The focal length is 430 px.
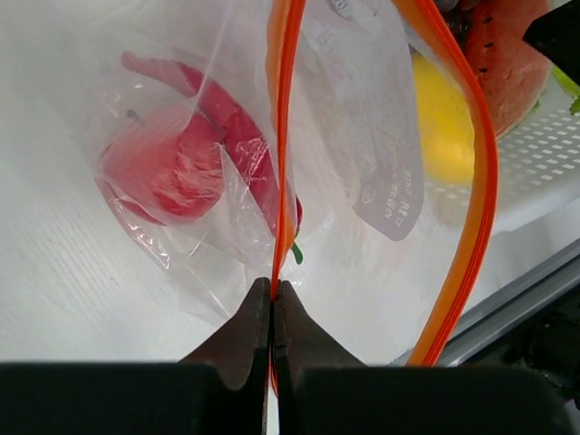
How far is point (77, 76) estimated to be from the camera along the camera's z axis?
0.297 metres

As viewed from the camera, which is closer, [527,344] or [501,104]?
[501,104]

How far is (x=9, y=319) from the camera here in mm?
313

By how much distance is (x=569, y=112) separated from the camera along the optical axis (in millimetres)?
388

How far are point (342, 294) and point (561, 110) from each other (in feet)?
0.857

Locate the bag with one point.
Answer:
(202, 198)

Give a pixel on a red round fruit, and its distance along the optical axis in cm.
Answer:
(154, 168), 28.3 cm

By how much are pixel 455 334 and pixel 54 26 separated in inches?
17.82

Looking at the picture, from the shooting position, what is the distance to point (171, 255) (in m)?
0.335

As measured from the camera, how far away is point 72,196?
1.019 ft

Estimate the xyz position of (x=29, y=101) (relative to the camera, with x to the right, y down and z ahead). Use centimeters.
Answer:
(-17.9, -8.0, 29.1)

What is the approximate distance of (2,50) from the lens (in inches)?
11.07

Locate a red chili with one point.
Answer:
(227,116)

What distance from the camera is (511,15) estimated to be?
1.073 ft

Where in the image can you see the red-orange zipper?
[282,133]

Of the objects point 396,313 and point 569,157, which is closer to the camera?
point 569,157

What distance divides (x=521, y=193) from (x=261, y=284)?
0.260 m

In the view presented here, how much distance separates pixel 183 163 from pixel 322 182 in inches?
5.09

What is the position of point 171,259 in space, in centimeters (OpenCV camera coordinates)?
(-9.4, 3.3, 33.5)

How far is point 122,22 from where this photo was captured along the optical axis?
299 millimetres

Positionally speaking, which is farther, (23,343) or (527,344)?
(527,344)
